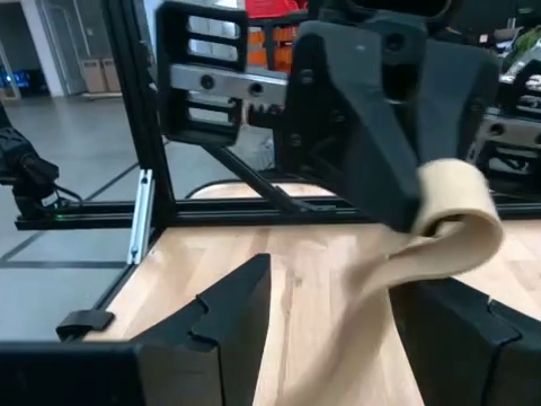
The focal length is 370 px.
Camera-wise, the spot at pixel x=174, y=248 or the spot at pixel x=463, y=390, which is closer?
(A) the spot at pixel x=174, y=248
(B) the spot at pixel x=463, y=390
(B) the spot at pixel x=463, y=390
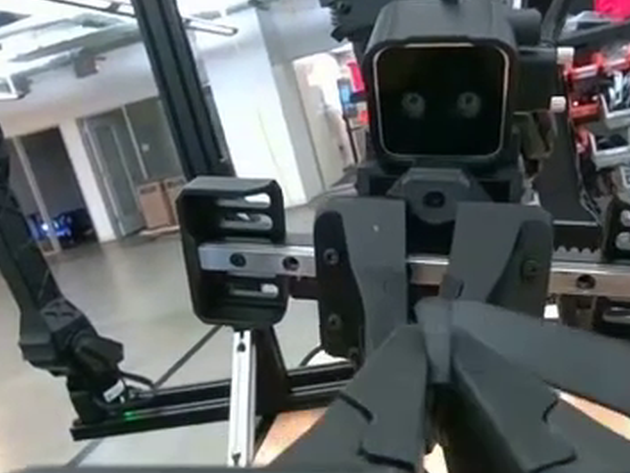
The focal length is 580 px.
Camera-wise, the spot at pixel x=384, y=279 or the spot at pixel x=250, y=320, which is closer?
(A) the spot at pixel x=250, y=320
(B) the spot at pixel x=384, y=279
(B) the spot at pixel x=384, y=279
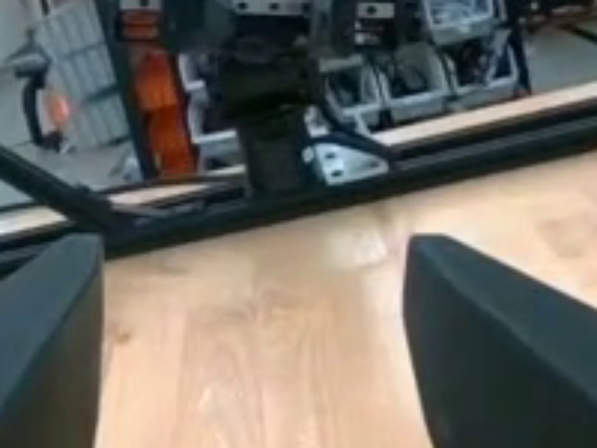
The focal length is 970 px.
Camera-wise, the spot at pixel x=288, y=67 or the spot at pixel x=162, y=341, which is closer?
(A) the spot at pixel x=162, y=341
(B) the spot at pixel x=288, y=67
(A) the spot at pixel x=162, y=341
